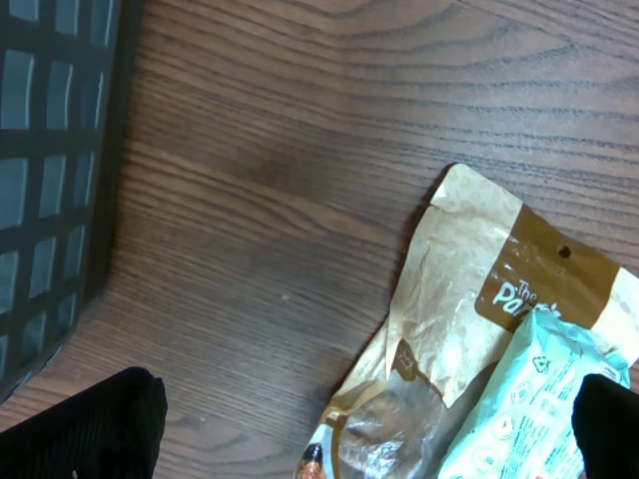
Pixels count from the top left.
Which half of the picture would contain the shiny crinkled plastic wrapper located at (493, 265), left or right, after a flip that keeps the left and right edges where they are?
Answer:
Right
Hooking the teal-and-white plastic packet located at (514, 439) and towing it rightward across the picture would take it which way, away from the centre or toward the centre?
Answer:
Away from the centre
Suppose the lens faces south horizontally: is the shiny crinkled plastic wrapper located at (493, 265) more to the west or east of the image centre?
Answer:
West
